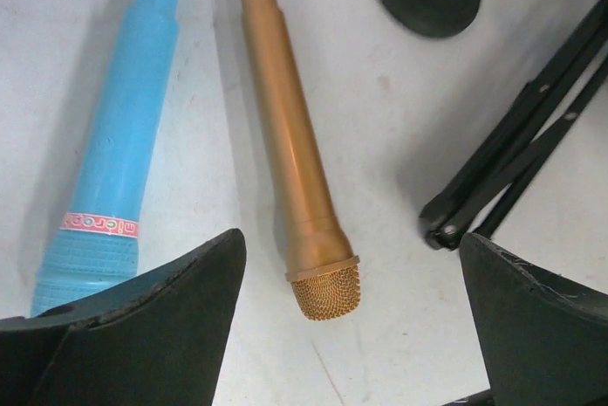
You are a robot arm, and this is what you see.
distance from camera to the tan microphone seen at (321, 258), in inches?
Around 9.1 inches.

Is the robot's tool lined up with the tan microphone seen at (321, 258), allowing 1 inch of error?
No

Please say distance from gripper finger tip until the light-blue microphone seen at (90, 261). (in inches)
The light-blue microphone seen at (90, 261) is 5.4 inches away.

